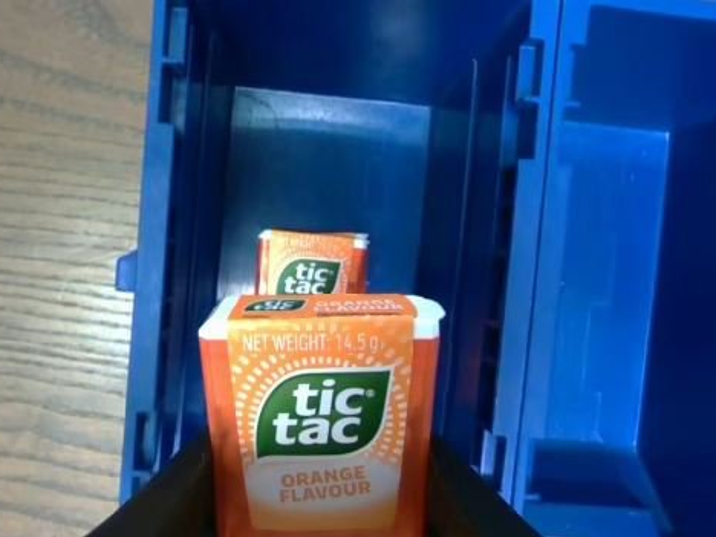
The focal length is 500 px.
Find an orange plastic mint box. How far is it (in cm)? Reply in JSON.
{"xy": [318, 361], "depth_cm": 7.6}
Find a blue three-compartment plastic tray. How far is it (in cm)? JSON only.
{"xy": [557, 144], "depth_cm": 12.0}
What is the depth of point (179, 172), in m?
0.126
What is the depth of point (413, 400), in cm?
7.7
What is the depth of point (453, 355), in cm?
15.4
